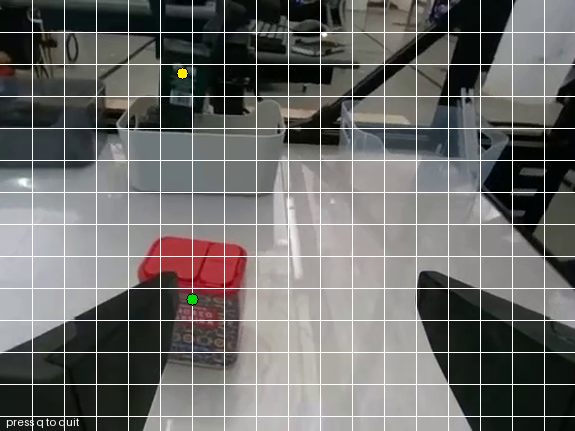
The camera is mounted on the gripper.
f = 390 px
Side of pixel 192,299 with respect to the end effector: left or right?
left

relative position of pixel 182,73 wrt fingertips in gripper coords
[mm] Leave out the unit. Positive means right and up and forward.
[-111, 61, 402]

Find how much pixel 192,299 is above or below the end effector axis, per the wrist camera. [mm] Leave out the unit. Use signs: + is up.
-72

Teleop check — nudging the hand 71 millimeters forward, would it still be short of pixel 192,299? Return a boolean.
true

